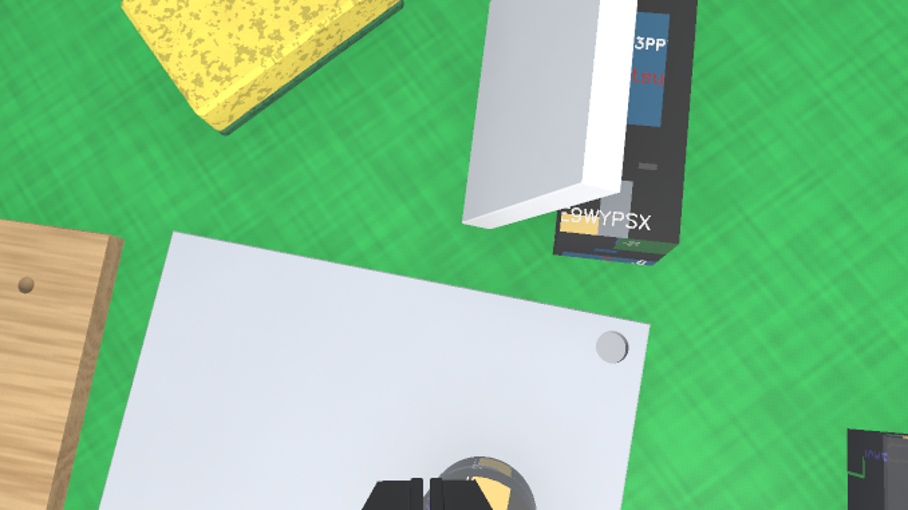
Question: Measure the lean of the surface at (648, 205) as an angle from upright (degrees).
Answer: 90°

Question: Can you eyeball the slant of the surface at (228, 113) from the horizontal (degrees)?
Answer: 90°

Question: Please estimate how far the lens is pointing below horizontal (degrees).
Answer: 80°

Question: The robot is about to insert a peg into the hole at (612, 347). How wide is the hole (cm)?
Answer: 1.2 centimeters

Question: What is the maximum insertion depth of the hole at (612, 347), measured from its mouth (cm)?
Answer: 0.8 centimeters

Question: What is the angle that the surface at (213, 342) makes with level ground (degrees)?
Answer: 0°

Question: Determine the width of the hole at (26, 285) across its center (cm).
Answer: 0.7 centimeters

